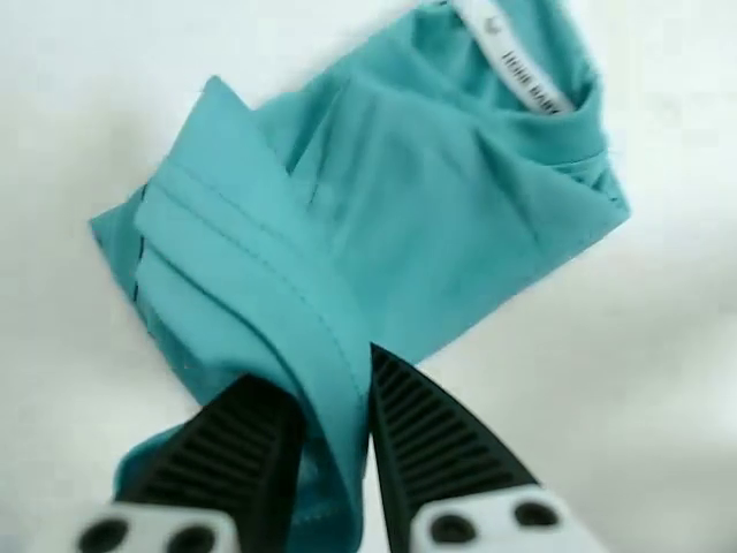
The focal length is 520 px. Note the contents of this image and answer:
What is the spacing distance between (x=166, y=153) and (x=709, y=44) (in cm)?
21.3

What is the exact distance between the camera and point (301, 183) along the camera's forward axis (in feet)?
0.628

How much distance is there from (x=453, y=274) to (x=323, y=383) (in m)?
0.098

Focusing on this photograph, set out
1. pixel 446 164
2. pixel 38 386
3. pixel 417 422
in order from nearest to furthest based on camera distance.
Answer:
pixel 417 422 → pixel 446 164 → pixel 38 386

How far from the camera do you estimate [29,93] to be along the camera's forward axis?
0.205m

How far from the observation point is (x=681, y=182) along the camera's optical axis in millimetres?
207

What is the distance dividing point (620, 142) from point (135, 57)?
0.191 metres

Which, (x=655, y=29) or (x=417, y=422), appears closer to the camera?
(x=417, y=422)

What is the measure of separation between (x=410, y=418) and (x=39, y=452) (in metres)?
0.219

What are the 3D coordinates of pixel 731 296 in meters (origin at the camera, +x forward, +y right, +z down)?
(0.217, 0.151, 0.009)

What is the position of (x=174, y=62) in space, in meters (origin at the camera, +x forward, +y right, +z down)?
(0.201, -0.075, -0.082)

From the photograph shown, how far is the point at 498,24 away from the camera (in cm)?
19.3

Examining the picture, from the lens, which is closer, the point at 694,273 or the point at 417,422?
the point at 417,422

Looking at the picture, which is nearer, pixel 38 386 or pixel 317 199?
pixel 317 199

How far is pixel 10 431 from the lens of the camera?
0.241m

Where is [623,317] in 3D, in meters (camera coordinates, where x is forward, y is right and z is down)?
(0.221, 0.108, 0.018)

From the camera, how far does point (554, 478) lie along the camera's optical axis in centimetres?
23.9

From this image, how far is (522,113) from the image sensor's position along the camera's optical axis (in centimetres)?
19.2

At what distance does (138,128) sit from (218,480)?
0.166m

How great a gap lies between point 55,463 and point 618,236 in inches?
10.66

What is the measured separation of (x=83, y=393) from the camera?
23.5 cm

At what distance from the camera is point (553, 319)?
222mm

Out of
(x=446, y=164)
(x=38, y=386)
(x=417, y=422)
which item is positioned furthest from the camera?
(x=38, y=386)
